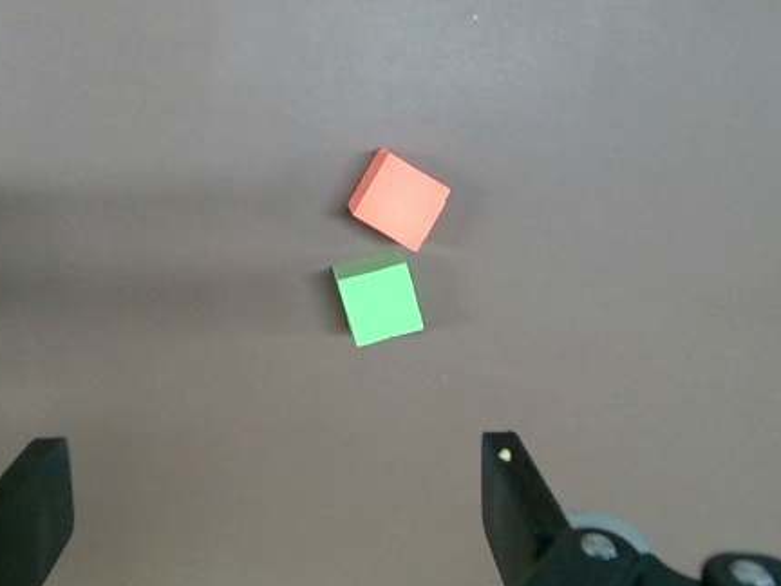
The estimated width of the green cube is 6 centimeters.
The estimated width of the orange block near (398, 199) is 7 centimeters.
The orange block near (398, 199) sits 57 centimeters from the camera.
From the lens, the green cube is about 58 centimeters away.
